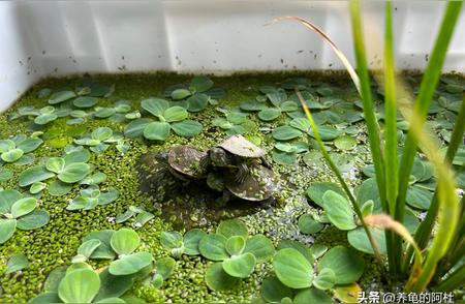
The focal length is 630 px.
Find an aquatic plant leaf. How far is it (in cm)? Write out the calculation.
Location: (343, 265)
Endpoints: (323, 255), (362, 273)
Apparent span = √((362 − 323)² + (273 − 255)²) = 43 px
True span ≈ 2.9 cm
Distance from the camera = focal length × true span ÷ apparent span = 630 × 2.9 ÷ 43 = 42.5 cm
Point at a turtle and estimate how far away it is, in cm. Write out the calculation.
Location: (237, 156)
Endpoints: (208, 153), (269, 164)
Apparent span = √((269 − 208)² + (164 − 153)²) = 62 px
True span ≈ 4.5 cm
Distance from the camera = focal length × true span ÷ apparent span = 630 × 4.5 ÷ 62 = 45.7 cm
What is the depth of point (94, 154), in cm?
54.9
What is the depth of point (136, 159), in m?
0.54
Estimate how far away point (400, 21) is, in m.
0.62
